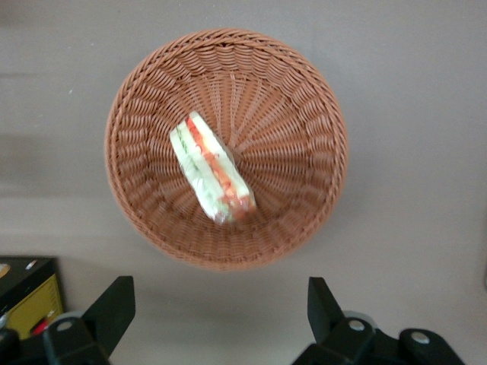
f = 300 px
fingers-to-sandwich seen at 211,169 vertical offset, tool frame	up 45 mm
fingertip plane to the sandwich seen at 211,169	158 mm
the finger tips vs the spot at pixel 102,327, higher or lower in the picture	higher
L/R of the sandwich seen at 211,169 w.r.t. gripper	left
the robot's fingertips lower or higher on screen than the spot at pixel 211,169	lower
